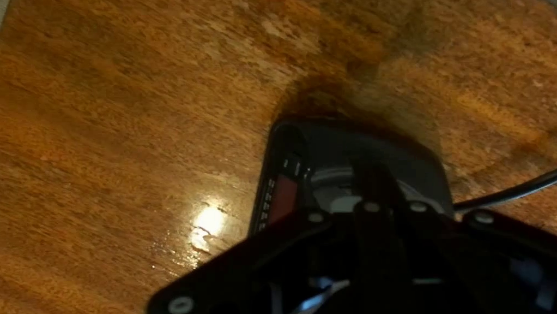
| nearer item, the clock at x=327, y=141 vs pixel x=485, y=164 | clock at x=327, y=141 |
| camera depth of pixel x=268, y=186 (metres) | 0.218 |
| pixel x=106, y=40 / the clock at x=327, y=141 distance (metres) | 0.135 |
| pixel x=539, y=157 depth from viewpoint (metres) | 0.231 |
